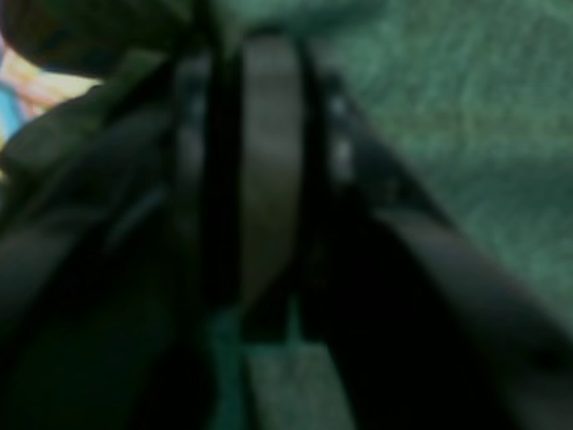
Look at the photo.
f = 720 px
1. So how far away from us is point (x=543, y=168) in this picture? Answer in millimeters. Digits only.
154
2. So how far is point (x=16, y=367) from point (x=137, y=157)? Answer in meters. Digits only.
0.034
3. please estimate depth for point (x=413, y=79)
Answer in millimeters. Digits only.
151
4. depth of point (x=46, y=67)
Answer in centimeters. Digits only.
14.0
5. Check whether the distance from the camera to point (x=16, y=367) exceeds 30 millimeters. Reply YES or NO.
YES
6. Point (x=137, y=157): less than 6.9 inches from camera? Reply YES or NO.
YES
